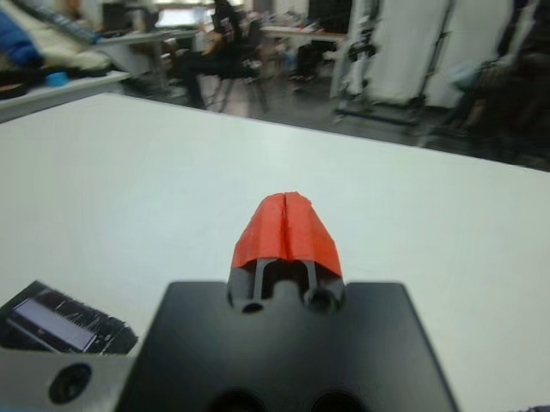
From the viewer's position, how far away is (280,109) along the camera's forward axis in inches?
115.56

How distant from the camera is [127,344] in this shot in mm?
202

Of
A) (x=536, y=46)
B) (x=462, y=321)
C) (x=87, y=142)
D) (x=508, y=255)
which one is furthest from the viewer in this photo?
(x=536, y=46)

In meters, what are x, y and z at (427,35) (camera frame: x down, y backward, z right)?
(-1.830, -2.474, 1.412)

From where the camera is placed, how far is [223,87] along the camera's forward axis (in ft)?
10.165

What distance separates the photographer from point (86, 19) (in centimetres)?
273.8

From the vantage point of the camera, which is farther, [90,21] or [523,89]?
[90,21]

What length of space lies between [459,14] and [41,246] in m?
3.280

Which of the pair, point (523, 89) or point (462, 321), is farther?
point (523, 89)

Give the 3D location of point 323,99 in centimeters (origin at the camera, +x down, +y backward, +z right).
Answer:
(-161.0, -334.1, 52.6)

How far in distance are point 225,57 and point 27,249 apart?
9.144 ft

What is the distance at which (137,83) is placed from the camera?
312.9cm

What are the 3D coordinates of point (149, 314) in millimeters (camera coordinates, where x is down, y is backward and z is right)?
(85, -235, -122)

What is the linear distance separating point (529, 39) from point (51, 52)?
2.304 meters

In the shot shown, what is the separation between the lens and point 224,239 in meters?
0.316

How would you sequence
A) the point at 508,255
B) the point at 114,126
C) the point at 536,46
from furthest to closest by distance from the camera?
the point at 536,46 > the point at 114,126 > the point at 508,255

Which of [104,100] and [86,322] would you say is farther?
[104,100]

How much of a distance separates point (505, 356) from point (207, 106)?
10.233 ft

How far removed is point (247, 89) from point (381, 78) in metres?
1.745

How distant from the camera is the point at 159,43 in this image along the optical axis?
299.5 cm

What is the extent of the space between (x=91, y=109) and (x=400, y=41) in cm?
301.1

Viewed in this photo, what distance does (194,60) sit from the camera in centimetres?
250.3

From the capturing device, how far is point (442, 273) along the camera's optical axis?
0.926 ft
